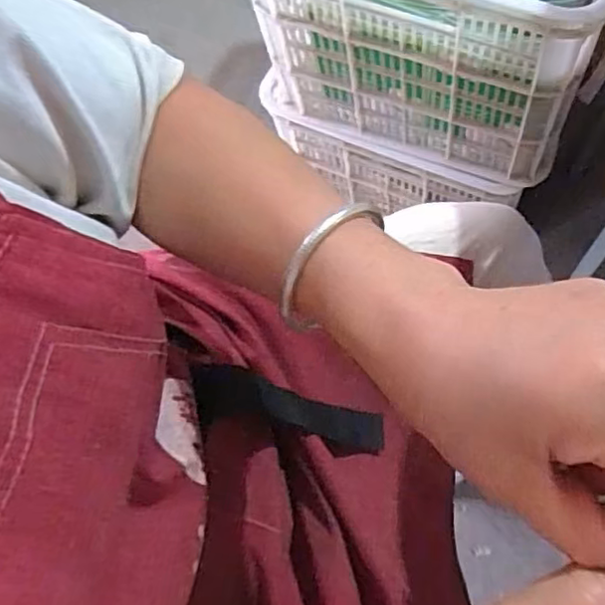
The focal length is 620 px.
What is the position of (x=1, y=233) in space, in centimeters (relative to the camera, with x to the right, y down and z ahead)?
(-9.4, -2.5, 23.4)

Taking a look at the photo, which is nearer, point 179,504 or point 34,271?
point 34,271

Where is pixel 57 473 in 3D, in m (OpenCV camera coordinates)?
(-0.080, 0.057, 0.251)

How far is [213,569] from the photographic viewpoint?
0.427 m

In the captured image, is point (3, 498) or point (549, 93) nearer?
point (3, 498)

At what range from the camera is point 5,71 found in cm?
25.6

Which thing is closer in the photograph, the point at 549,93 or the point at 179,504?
the point at 179,504

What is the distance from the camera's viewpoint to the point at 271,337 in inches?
20.37

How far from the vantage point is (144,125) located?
12.64 inches

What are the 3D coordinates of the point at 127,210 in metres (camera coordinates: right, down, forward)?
(-0.080, -0.048, 0.334)

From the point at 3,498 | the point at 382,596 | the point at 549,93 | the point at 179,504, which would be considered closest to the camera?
the point at 3,498

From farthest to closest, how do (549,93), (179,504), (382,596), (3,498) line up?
(549,93) → (382,596) → (179,504) → (3,498)

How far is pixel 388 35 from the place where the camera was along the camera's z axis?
2.183 feet

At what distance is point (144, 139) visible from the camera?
32.4cm

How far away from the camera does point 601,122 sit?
0.971 meters

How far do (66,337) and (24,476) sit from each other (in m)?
0.048

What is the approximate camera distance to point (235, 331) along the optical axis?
0.492 meters

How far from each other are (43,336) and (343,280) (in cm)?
10.8

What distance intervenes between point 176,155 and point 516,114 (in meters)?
0.505

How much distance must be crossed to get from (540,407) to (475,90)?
0.592 m

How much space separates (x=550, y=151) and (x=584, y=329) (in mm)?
642

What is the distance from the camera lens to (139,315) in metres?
0.293

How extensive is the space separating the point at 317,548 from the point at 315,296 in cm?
28.3
